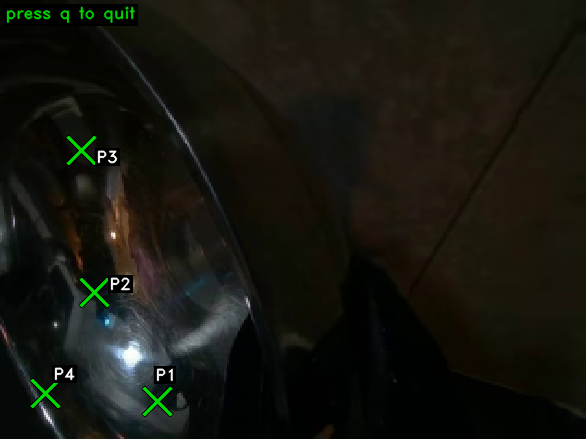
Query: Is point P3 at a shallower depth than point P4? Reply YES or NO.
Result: YES.
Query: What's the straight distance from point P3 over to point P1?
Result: Around 4.4 inches.
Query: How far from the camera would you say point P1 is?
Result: Around 6.5 inches.
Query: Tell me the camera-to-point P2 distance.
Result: Around 6.6 inches.
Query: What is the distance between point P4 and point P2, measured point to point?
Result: Around 2.1 inches.
